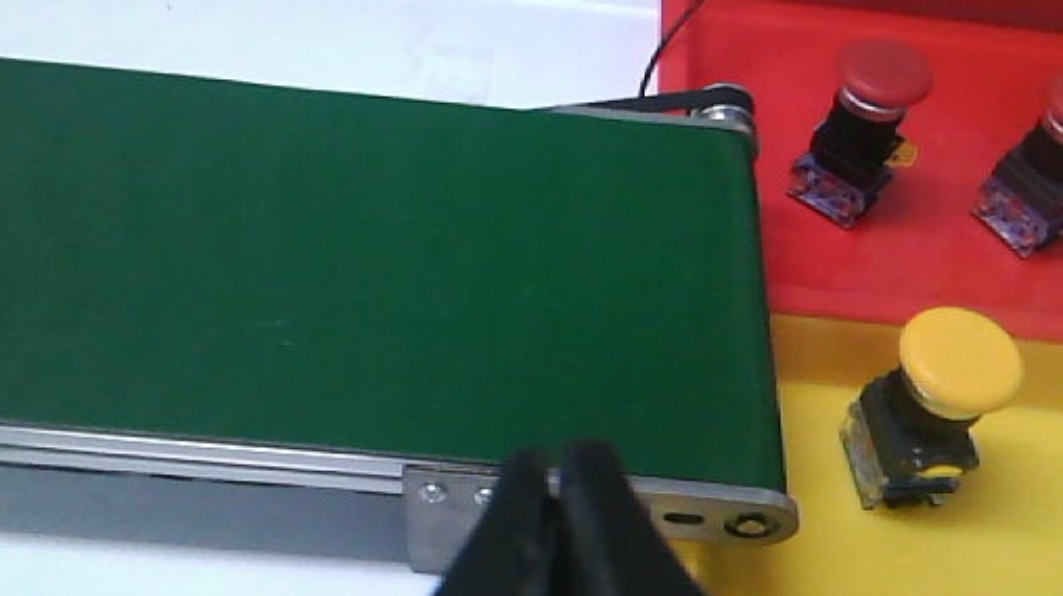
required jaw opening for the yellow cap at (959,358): 3.6 cm
